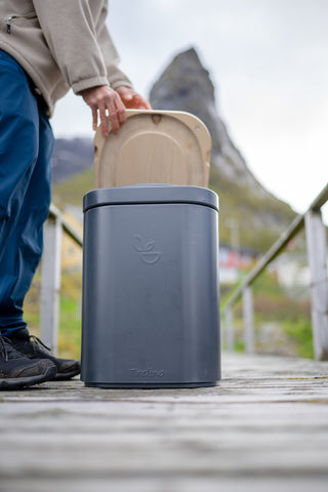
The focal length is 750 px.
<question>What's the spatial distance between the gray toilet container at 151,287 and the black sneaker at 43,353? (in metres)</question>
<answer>0.28 metres</answer>
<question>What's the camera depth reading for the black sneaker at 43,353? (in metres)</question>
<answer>1.65 metres</answer>
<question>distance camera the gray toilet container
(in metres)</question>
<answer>1.61 metres</answer>
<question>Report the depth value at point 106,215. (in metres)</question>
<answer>1.62 metres</answer>
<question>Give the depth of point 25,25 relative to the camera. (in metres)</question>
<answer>1.64 metres</answer>
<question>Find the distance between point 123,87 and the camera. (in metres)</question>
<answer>1.68 metres</answer>
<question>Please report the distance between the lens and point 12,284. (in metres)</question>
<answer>1.64 metres</answer>
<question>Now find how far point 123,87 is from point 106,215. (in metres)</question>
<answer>0.30 metres</answer>
